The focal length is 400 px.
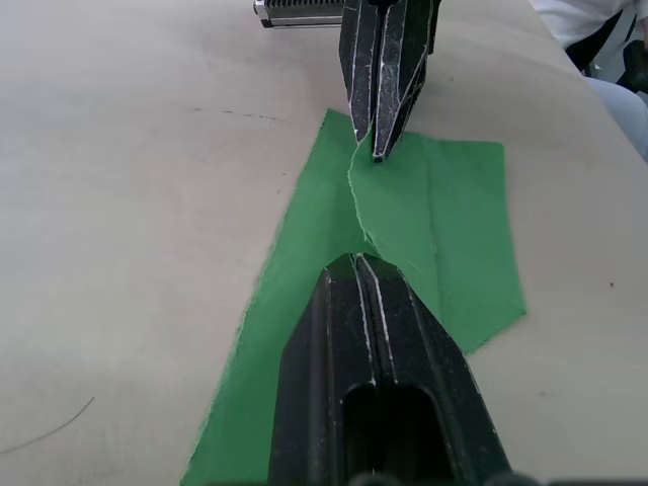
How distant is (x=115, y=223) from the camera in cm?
11.5

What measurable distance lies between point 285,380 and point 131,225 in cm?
7.6

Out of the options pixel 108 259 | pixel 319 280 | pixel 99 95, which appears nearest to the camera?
pixel 319 280

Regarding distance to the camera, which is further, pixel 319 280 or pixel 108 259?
pixel 108 259

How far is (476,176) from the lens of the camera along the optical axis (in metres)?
0.15

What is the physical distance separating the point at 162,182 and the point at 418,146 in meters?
0.09

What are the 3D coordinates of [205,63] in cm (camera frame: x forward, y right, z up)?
(17.9, -5.4, 8.1)

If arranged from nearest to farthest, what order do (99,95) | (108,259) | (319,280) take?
1. (319,280)
2. (108,259)
3. (99,95)

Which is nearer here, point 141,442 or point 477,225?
point 141,442

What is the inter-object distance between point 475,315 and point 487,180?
0.207 ft

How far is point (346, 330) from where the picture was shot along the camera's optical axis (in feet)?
0.21

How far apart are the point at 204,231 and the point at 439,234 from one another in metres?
0.07

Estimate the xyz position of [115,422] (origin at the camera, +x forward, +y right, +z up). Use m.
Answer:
(0.083, -0.044, -0.038)

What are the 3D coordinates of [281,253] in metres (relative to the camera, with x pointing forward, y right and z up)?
(0.112, -0.012, -0.003)

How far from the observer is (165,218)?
118mm

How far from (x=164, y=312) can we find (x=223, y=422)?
0.03 meters

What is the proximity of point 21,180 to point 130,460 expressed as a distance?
0.295 ft

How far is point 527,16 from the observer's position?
1.012ft

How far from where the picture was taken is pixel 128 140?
138 mm

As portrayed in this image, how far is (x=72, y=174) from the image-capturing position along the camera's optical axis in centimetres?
12.4

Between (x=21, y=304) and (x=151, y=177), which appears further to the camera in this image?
(x=151, y=177)

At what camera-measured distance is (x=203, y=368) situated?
0.09 m

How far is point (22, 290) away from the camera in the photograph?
9.7cm
